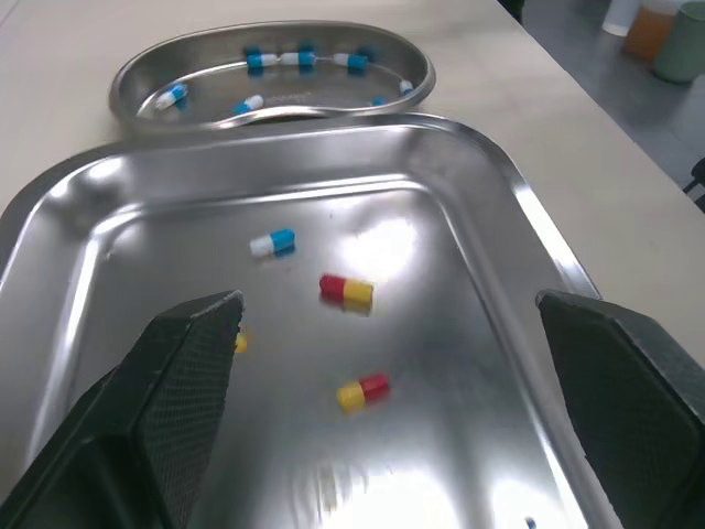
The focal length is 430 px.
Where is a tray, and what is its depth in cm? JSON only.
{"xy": [206, 61], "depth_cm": 27.8}
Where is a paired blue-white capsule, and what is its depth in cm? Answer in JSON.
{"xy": [282, 239], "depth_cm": 18.3}
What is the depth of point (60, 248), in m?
0.17
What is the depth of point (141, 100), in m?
0.24
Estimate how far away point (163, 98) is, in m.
0.25
